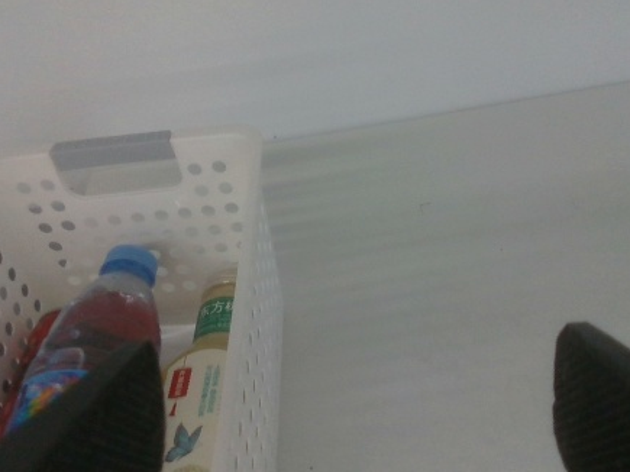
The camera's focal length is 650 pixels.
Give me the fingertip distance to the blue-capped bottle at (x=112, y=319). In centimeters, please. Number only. 26.7
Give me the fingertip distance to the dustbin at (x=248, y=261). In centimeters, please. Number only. 20.4
